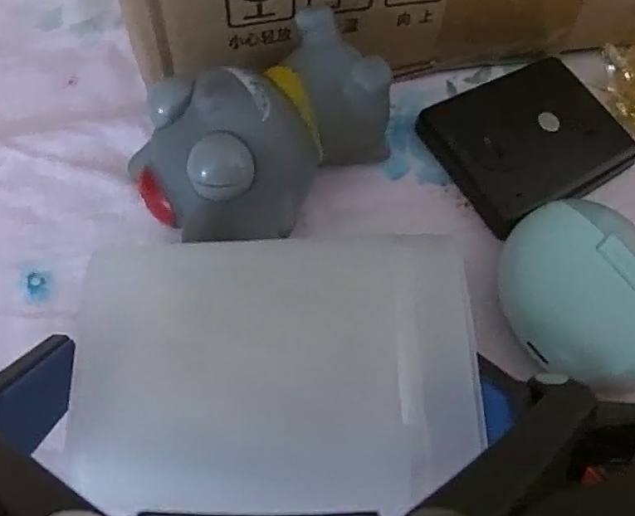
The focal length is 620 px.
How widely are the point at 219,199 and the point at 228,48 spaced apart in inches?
2.18

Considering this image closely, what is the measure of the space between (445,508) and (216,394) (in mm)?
61

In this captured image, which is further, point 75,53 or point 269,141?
point 75,53

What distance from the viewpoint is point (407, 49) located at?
0.196m

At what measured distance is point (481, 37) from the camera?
0.650 ft

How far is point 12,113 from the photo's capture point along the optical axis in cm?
19.4

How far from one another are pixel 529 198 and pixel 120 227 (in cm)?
12.3

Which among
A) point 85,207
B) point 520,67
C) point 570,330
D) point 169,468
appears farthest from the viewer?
point 520,67

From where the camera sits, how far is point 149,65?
0.177m

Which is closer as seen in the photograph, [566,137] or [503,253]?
[503,253]

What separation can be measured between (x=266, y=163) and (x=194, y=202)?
0.067ft

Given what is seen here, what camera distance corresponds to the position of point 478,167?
0.185 m

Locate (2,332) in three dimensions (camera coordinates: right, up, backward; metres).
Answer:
(-0.089, -0.023, -0.159)

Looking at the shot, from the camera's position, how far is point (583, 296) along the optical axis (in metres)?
0.152

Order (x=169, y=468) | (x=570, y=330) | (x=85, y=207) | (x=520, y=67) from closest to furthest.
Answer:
(x=169, y=468) → (x=570, y=330) → (x=85, y=207) → (x=520, y=67)

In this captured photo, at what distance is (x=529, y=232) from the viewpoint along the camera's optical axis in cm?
16.3

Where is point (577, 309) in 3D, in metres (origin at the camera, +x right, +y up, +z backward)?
(0.068, -0.014, -0.151)

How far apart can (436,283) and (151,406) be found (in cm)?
6.2

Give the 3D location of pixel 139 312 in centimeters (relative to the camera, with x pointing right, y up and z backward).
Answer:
(-3.6, -1.2, -12.4)

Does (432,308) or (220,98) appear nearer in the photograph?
(432,308)

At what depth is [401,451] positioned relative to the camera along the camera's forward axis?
0.113 meters

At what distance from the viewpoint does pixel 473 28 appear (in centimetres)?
19.3

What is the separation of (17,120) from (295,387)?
0.143m
